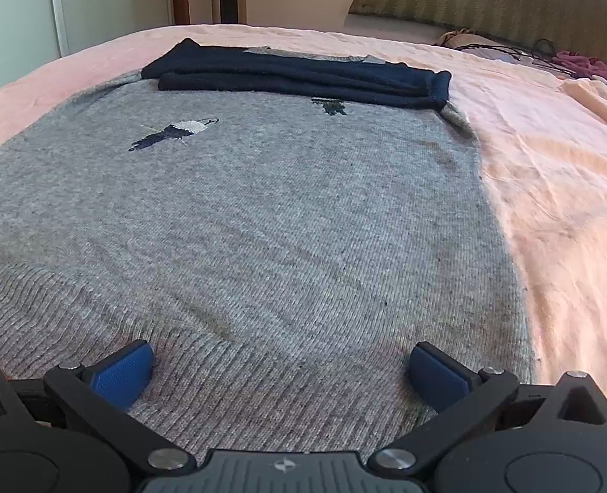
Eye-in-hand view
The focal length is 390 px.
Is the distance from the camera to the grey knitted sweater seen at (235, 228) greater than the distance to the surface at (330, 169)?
nope
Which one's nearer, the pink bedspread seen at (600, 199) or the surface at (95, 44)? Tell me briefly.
That would be the pink bedspread seen at (600, 199).
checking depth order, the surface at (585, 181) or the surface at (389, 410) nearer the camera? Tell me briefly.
That's the surface at (389, 410).
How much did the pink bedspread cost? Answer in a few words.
Can't tell from the photo.
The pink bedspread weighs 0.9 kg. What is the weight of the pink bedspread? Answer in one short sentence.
The pink bedspread weighs 0.9 kg.
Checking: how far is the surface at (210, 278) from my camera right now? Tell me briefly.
Close to 0.169 m.
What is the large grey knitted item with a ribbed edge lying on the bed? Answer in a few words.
A sweater.
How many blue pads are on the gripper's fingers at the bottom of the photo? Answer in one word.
Two
